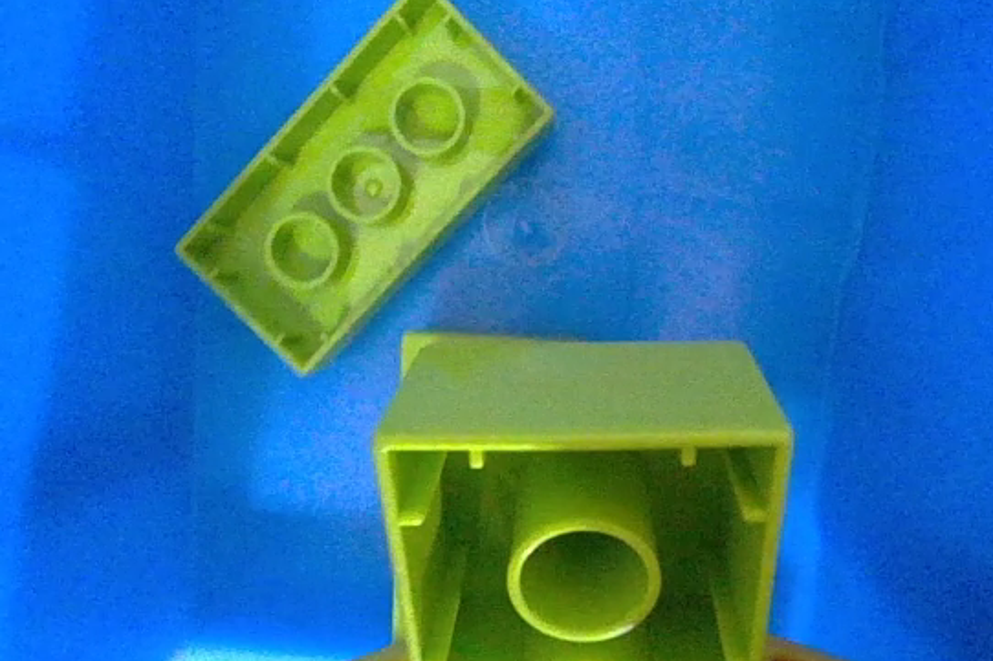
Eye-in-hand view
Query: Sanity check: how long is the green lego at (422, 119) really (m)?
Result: 0.063 metres.
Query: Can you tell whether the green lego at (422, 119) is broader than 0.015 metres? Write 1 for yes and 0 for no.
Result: 1
